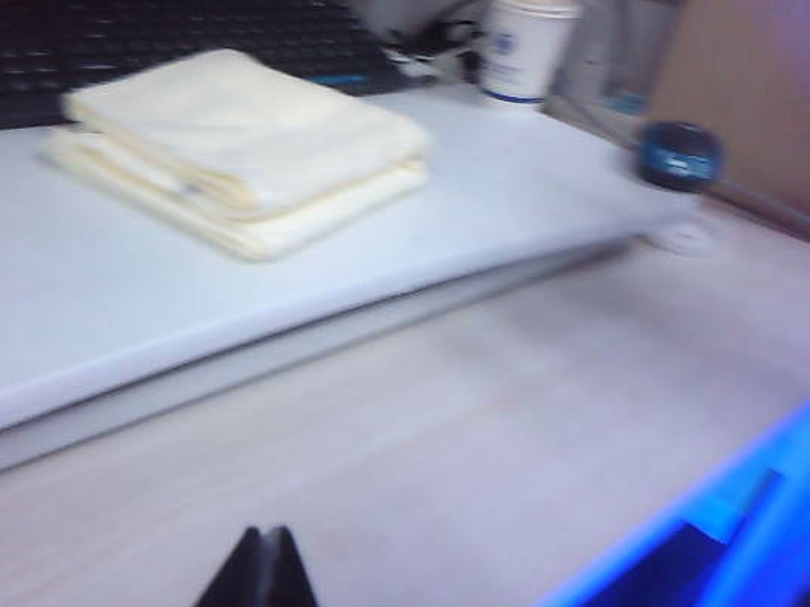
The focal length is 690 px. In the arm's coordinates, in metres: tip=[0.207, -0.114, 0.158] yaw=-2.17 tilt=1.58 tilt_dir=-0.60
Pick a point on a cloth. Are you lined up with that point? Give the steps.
Cloth: pixel (238, 149)
Going straight down, the gripper lands: below the image
Gap right in the image ~ -0.046 m
Gap up in the image ~ 0.304 m
Image right, in the arm's axes = (cos(yaw), sin(yaw)) = (cos(-2.17), sin(-2.17)) = (-0.564, -0.826)
Image up, in the arm's axes = (-sin(yaw), cos(yaw)) = (0.826, -0.564)
Move = gap right * image right + gap up * image up = -0.046 * (-0.564, -0.826) + 0.304 * (0.826, -0.564) = (0.277, -0.133) m
Target = tip + move = (0.207, -0.114) + (0.277, -0.133) = (0.484, -0.247) m
Distance to move = sqrt(0.277**2 + (-0.133)**2) = 0.307 m
Lined up (within 0.02 m)? 0.307 >= 0.02, so no
